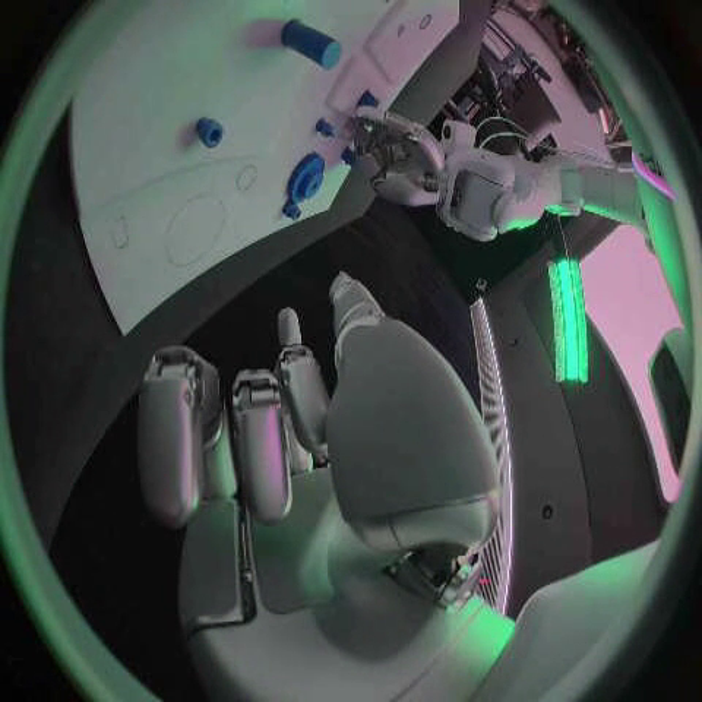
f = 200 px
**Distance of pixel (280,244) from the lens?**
around 337 mm

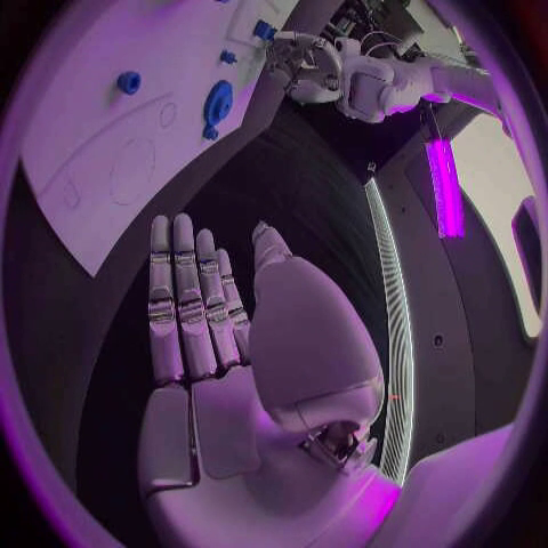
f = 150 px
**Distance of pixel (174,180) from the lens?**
around 213 mm

